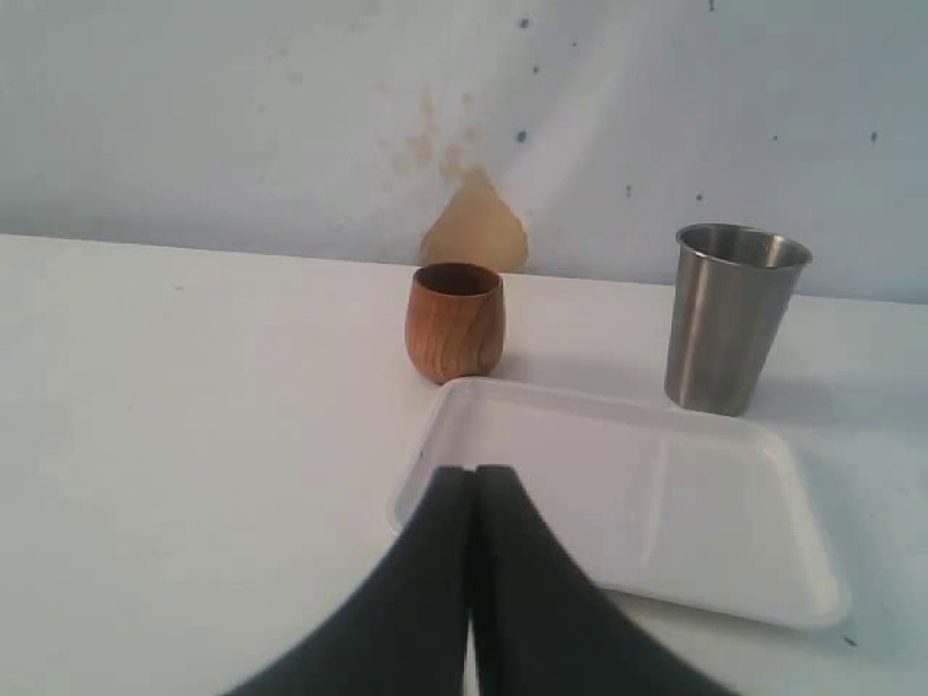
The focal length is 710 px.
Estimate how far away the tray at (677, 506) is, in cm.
38.4
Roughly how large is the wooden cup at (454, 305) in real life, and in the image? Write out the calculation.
Real size ≈ 8.6 cm
Edge pixels: (454, 263), (454, 377)
Size in the image = 377 − 263 = 114 px
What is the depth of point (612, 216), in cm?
73.7
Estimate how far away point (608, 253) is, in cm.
75.9
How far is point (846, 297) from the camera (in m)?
0.754
